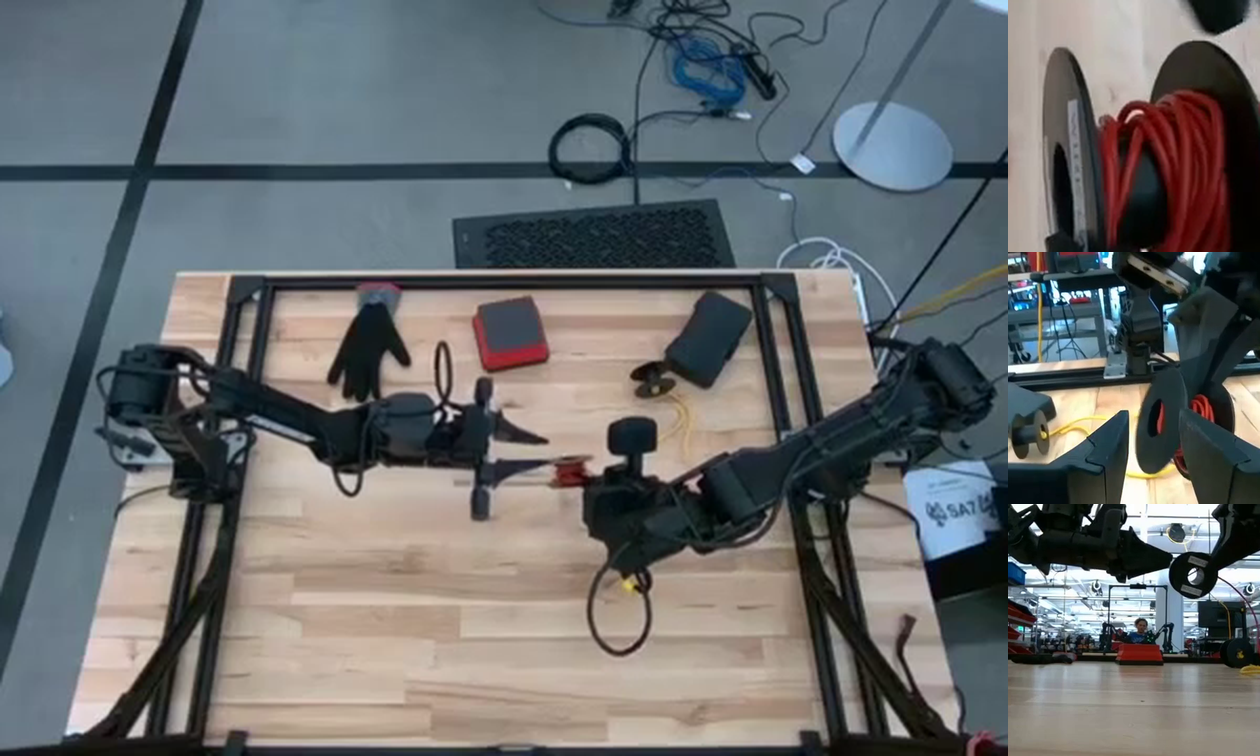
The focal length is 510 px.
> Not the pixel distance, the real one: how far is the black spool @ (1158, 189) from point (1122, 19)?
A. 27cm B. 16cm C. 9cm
A
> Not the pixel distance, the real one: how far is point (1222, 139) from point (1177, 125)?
1cm
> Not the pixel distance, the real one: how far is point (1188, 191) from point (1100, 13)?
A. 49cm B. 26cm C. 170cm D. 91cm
B
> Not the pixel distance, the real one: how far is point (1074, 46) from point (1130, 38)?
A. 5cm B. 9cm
A
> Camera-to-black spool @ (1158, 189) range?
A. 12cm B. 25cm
A
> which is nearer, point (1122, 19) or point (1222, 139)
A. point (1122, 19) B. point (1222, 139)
B
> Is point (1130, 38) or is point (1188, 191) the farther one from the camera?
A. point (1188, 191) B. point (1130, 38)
B
